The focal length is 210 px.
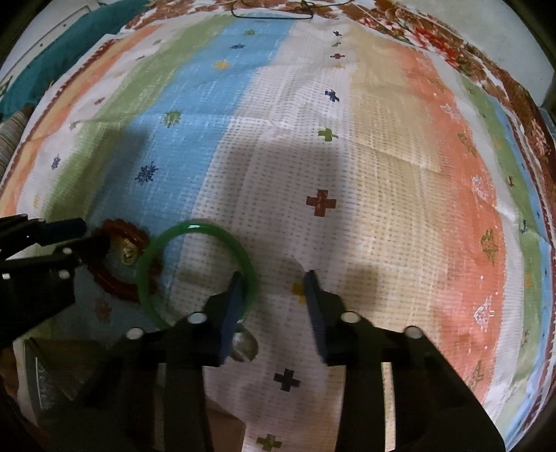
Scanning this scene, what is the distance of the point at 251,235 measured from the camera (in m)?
0.131

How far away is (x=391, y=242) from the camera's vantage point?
131 mm

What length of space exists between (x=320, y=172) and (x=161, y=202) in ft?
0.382

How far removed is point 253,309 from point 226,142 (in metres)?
0.122

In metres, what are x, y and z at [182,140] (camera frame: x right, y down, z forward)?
(-0.080, -0.073, 0.157)

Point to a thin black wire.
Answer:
(272, 18)

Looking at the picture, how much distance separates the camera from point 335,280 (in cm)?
12.2

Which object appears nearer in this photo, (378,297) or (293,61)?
(378,297)

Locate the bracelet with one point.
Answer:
[118,281]

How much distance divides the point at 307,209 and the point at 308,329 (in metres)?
0.074

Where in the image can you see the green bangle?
[195,228]

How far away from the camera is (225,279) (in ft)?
0.401

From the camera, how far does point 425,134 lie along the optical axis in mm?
170

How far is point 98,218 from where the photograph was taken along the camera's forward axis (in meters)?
0.134

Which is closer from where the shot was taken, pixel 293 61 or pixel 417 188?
pixel 417 188

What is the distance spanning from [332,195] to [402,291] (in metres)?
0.082

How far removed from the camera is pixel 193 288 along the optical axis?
12.0cm

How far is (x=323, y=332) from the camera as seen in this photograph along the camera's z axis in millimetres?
75

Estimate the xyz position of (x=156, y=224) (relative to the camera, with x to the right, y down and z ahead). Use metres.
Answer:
(-0.085, -0.002, 0.134)

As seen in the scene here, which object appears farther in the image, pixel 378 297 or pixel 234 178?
pixel 234 178
